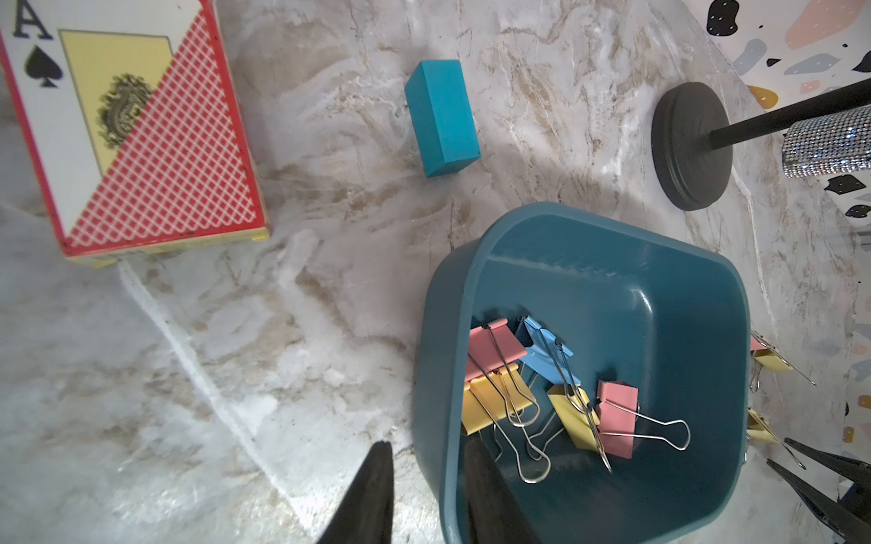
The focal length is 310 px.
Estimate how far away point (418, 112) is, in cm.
17.3
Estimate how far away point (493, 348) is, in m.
0.182
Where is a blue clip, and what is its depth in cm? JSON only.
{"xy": [542, 352], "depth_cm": 19.4}
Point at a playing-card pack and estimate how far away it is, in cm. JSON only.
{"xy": [116, 70], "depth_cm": 11.1}
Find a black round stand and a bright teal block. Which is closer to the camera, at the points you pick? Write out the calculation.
Black round stand: at (694, 137), depth: about 27.9 cm
Bright teal block: at (440, 108), depth: about 16.2 cm
Compare the depths: 16.2 < 27.9
Answer: bright teal block
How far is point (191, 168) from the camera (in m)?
0.120
